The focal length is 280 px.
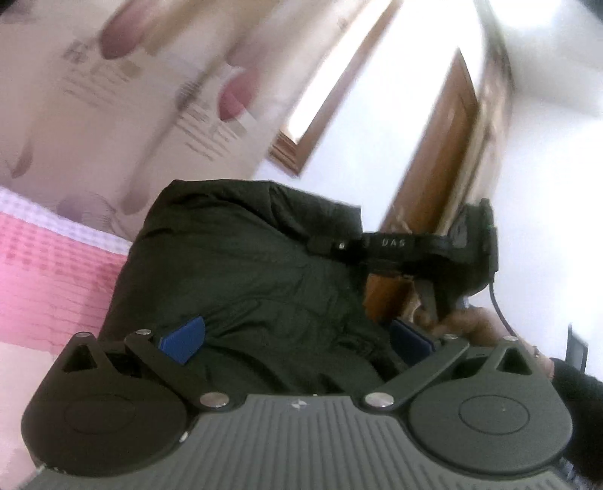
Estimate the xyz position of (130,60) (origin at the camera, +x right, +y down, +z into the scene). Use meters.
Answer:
(-0.287, -0.326, 0.338)

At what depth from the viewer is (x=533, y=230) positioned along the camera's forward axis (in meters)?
1.287

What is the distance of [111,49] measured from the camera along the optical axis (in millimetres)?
294

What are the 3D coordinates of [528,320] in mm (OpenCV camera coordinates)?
(1388, 430, 1183)

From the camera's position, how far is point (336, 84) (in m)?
0.672

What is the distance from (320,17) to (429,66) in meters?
0.674

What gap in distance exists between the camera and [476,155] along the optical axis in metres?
1.253

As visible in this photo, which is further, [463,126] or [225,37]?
[463,126]

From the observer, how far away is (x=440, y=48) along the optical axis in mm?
918

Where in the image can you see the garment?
[245, 271]

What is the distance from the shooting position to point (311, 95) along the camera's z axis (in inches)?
25.84

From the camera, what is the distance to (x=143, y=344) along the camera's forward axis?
0.078m

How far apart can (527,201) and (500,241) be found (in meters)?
0.372

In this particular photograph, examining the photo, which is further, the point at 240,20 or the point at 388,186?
the point at 388,186

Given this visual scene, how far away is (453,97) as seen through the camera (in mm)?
1106

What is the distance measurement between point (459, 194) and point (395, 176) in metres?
0.526

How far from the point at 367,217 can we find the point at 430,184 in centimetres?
47.0

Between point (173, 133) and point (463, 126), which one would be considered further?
point (463, 126)
